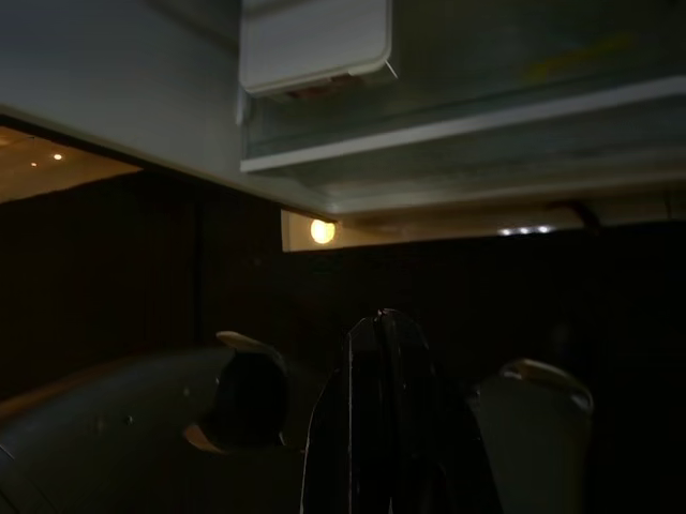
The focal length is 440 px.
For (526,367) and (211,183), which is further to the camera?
(211,183)

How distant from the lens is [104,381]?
238mm

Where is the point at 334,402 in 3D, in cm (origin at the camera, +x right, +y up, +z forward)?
(-0.1, -2.6, 7.5)

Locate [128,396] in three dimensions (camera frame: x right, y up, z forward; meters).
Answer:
(-0.119, -0.081, 0.240)

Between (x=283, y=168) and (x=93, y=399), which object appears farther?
(x=283, y=168)

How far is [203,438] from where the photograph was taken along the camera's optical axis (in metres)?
0.315

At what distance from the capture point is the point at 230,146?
0.465 metres

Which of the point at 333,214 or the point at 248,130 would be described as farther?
the point at 333,214

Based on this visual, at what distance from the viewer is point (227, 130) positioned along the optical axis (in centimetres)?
46.3

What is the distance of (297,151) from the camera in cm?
40.3

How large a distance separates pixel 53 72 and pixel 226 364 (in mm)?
245

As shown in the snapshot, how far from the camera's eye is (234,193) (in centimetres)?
47.9

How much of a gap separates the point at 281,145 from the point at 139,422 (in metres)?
0.273

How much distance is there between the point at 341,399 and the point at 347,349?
0.013 metres

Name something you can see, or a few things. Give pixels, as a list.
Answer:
- small lamp [321,230]

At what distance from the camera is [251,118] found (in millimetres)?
420

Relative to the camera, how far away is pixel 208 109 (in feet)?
1.452

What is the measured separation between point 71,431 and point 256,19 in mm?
344
